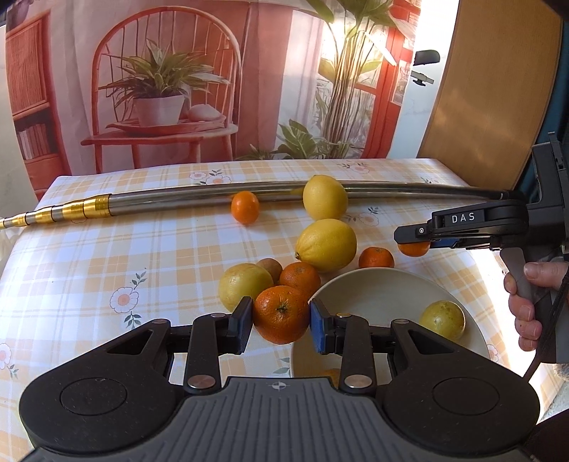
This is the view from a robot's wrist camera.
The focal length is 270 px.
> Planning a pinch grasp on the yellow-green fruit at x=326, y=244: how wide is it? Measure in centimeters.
5.6 cm
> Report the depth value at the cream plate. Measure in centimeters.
25.2 cm
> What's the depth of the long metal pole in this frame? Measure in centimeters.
28.7 cm
